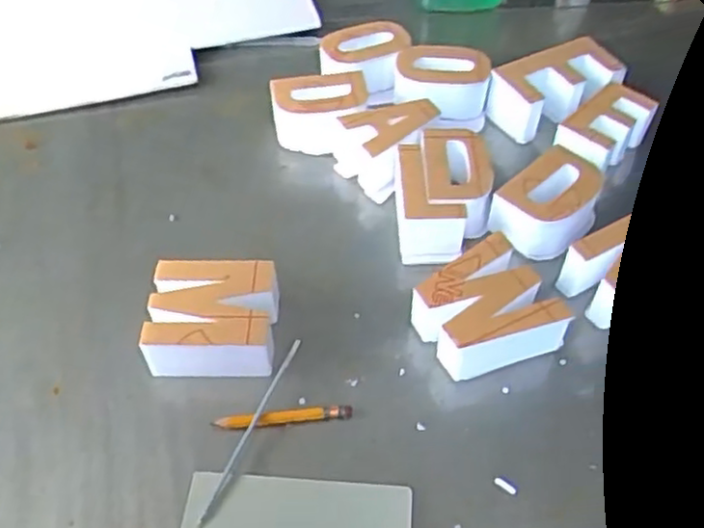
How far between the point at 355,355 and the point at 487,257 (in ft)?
0.38

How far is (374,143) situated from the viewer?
22.90 inches

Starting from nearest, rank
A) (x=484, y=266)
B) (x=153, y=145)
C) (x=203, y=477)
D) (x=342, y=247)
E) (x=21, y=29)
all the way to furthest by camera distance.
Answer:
1. (x=203, y=477)
2. (x=484, y=266)
3. (x=342, y=247)
4. (x=153, y=145)
5. (x=21, y=29)

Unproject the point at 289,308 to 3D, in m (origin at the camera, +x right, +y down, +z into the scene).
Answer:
(-0.046, 0.033, 0.533)

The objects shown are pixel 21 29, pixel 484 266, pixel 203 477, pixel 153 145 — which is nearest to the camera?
pixel 203 477

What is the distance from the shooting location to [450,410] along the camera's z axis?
49.1 centimetres

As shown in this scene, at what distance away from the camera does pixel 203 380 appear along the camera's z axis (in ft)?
1.65

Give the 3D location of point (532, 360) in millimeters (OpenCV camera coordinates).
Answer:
(128, 68, 507)

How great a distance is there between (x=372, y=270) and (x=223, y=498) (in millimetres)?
206

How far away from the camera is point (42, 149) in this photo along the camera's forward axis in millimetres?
647

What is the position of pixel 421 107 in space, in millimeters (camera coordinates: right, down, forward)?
(60, -135, 619)

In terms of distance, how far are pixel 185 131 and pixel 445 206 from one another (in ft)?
0.89

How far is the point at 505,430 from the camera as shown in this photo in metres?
0.48

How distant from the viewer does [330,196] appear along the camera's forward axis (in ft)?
2.03

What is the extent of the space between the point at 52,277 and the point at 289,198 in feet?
0.65

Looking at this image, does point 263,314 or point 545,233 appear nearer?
point 263,314

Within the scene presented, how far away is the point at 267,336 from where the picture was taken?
488 mm

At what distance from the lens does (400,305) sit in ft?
1.76

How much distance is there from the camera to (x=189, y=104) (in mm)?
691

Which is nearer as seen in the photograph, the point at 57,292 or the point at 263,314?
the point at 263,314

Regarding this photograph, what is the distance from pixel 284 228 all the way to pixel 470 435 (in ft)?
0.74

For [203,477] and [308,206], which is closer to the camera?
[203,477]

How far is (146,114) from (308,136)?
0.543ft
